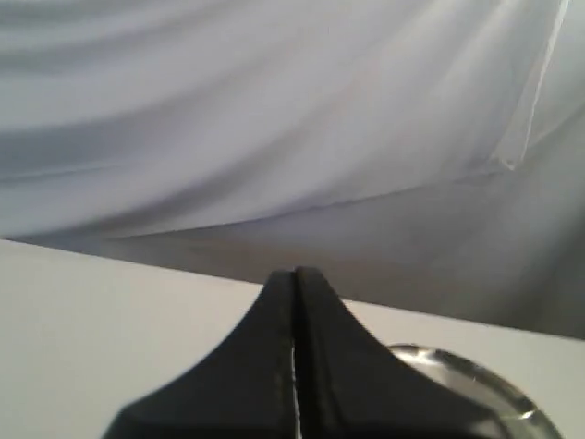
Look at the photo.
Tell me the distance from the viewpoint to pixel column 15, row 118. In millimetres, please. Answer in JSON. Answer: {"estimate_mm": 1085}
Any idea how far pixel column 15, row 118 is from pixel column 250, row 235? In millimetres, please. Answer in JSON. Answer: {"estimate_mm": 629}
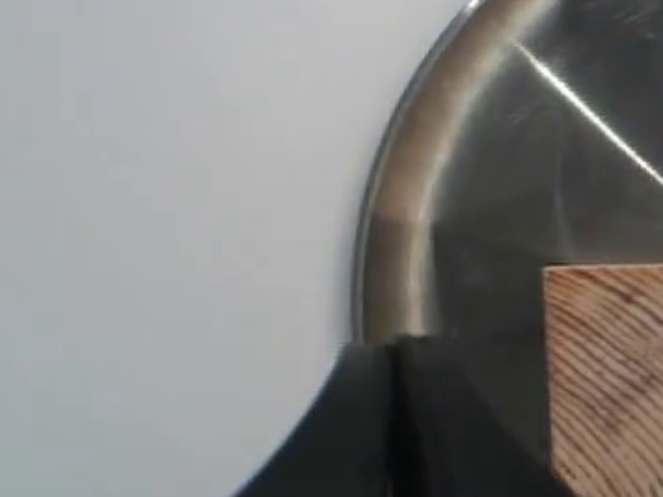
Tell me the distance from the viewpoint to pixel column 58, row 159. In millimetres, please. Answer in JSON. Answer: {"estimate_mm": 350}
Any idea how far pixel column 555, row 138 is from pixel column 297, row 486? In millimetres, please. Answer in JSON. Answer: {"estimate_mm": 217}
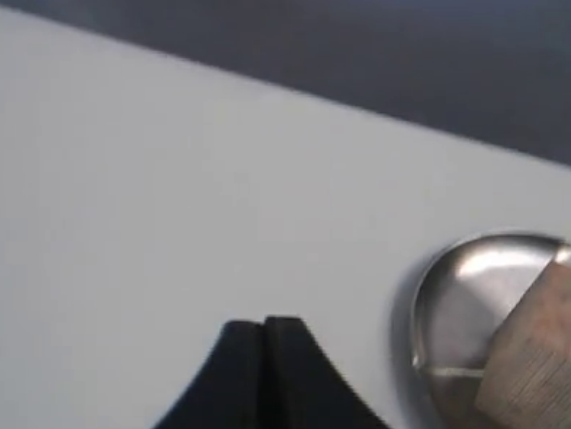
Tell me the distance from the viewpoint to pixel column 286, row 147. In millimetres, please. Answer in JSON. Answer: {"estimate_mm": 623}
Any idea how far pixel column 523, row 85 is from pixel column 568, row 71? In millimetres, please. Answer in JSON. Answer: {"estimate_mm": 64}
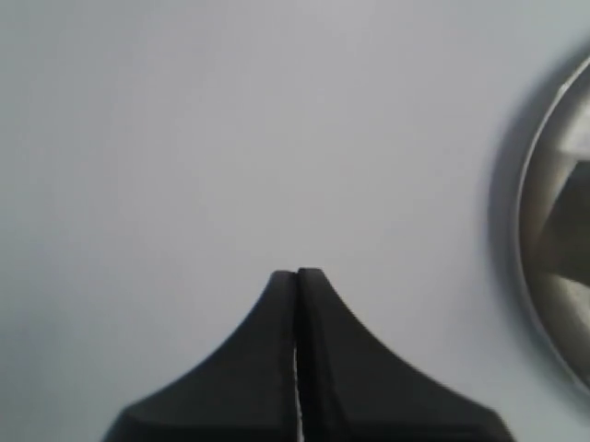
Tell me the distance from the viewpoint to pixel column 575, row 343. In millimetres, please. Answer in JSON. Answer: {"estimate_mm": 261}
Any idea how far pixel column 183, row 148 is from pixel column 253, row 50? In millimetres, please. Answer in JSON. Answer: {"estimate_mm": 78}
